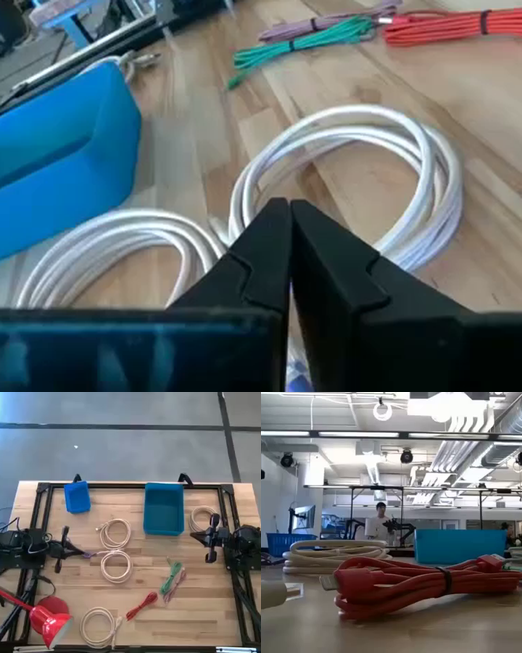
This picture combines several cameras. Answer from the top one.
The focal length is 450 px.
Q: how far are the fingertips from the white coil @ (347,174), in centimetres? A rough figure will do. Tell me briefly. About 20 cm from the white coil @ (347,174).
